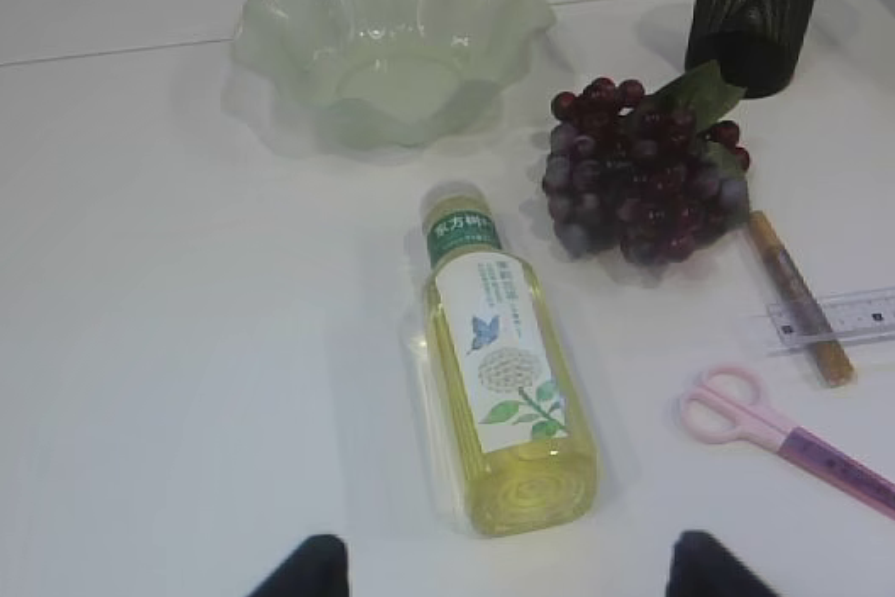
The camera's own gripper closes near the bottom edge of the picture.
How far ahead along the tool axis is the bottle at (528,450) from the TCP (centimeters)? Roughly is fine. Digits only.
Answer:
21
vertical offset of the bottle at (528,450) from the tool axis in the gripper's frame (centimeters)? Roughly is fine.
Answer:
8 down
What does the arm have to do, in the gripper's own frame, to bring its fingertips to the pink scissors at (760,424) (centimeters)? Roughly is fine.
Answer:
13 right; 10 down; 28 forward
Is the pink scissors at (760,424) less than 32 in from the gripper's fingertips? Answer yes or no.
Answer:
Yes
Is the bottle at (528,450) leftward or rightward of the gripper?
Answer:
right
